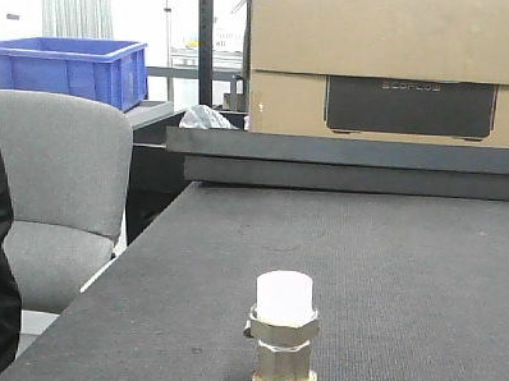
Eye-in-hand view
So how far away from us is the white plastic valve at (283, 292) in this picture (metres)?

Around 0.363 m

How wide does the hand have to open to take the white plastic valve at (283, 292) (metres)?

Around 0.032 m

